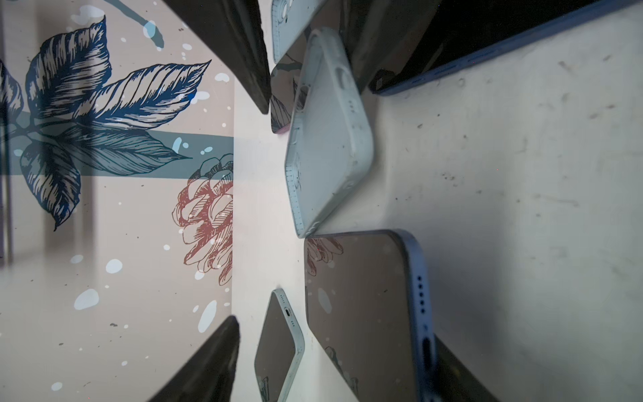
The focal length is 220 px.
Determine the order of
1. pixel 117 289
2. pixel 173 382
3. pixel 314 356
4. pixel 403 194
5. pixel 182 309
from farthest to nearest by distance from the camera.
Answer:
1. pixel 182 309
2. pixel 117 289
3. pixel 314 356
4. pixel 403 194
5. pixel 173 382

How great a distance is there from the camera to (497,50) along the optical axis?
0.088 m

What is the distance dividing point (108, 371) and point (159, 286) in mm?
153

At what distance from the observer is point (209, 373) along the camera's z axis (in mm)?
71

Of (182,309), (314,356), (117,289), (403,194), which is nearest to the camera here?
(403,194)

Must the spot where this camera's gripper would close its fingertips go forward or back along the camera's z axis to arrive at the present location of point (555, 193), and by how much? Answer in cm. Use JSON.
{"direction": "back", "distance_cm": 1.8}

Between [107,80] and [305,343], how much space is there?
0.505m

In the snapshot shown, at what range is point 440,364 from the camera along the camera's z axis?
6.9 centimetres

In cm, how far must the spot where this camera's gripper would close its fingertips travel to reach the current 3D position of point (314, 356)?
14.6

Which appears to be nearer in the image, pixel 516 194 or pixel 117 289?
pixel 516 194

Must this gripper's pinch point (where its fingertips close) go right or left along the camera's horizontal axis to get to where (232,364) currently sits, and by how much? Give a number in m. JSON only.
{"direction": "left", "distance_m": 0.034}

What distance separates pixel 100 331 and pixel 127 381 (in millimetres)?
108

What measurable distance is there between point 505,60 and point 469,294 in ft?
0.301

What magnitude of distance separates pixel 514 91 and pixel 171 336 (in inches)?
24.11

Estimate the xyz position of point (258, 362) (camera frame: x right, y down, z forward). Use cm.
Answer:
(-8.6, 21.6, 31.4)

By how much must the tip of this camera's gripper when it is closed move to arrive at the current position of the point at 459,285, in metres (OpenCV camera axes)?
(0.064, -0.012, 0.008)

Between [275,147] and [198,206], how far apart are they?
0.281 meters

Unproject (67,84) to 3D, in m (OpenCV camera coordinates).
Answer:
(-0.408, -0.169, 0.363)

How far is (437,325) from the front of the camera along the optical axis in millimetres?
112

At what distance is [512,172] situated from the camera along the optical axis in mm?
87

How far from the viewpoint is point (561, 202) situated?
3.01 inches

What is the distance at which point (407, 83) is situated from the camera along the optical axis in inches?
4.70

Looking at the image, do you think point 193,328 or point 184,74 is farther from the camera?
point 193,328

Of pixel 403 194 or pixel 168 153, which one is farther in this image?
pixel 168 153

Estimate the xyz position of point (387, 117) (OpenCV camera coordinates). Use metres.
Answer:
(0.041, -0.045, 0.138)

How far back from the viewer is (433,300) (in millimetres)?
113

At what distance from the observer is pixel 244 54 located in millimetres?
79
